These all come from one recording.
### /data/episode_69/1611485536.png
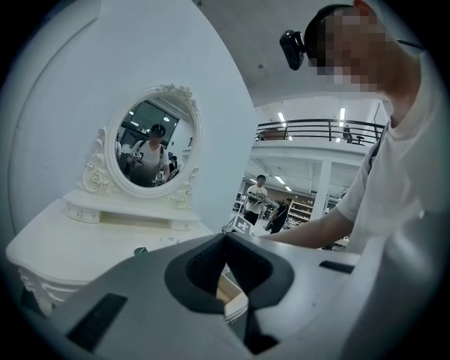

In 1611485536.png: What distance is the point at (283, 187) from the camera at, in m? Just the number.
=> 4.71
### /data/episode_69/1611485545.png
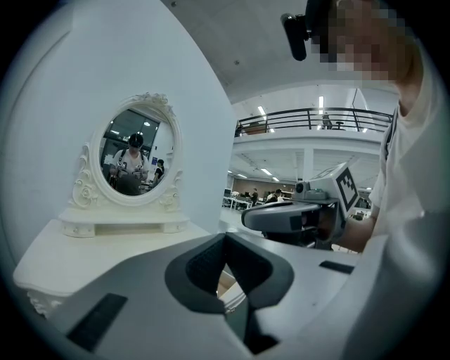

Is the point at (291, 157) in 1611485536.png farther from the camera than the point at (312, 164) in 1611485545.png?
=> yes
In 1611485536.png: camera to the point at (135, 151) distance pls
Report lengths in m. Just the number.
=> 0.47
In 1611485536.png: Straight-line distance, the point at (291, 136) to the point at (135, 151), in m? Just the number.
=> 3.55
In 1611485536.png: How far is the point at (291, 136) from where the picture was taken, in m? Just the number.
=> 2.72
